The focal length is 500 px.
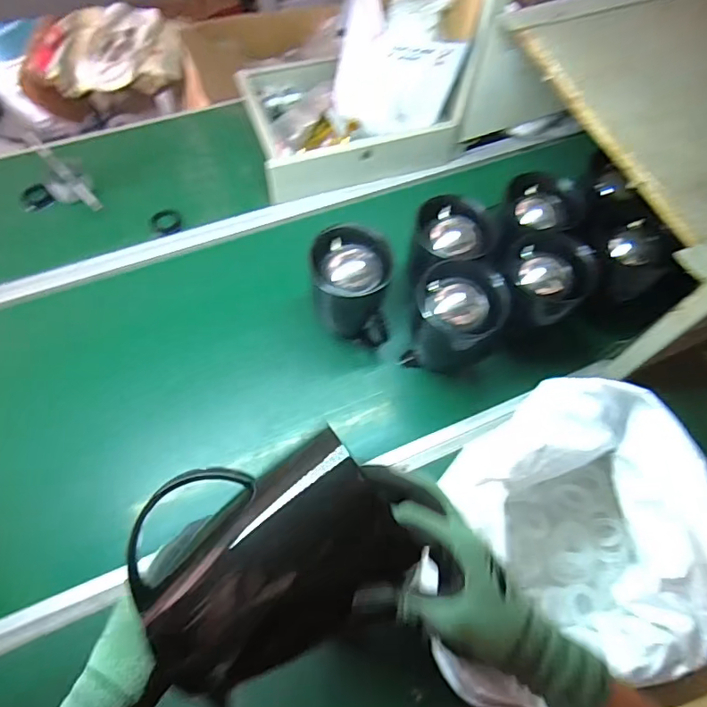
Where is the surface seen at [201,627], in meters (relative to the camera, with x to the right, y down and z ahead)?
(-0.109, 0.197, 0.359)

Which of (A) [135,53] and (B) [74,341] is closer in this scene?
(B) [74,341]

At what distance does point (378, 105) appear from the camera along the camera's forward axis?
93.7 cm

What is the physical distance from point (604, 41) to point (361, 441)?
32.64 inches

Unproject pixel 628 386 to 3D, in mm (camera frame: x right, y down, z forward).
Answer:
(347, 42, 629)

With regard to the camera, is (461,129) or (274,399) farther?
(461,129)

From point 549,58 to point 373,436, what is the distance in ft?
2.174

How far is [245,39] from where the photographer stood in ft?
4.972

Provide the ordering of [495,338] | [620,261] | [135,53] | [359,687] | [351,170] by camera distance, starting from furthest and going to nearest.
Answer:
[135,53], [351,170], [495,338], [620,261], [359,687]

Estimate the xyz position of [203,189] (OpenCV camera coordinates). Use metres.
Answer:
(-0.307, -0.337, 1.027)

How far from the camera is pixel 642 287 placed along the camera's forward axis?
0.819 m

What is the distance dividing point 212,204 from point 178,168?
0.113 meters

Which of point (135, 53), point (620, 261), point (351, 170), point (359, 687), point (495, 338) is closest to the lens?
point (359, 687)

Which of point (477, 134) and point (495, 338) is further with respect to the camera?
point (477, 134)

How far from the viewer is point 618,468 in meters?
0.672

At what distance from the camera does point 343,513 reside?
1.225 ft

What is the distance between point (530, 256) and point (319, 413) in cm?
41.8

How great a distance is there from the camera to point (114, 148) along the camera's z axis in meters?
1.016

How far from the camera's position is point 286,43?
1617mm

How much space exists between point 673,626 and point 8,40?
2669 millimetres

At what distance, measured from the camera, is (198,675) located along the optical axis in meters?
0.357

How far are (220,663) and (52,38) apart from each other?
5.420ft

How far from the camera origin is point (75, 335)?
92.3cm
